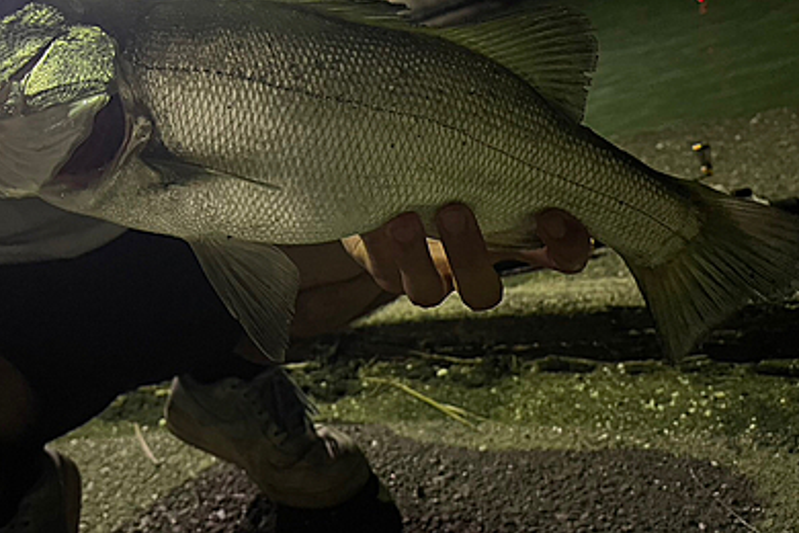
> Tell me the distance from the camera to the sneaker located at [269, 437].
1.21 m
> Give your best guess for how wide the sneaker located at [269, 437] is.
0.12 m
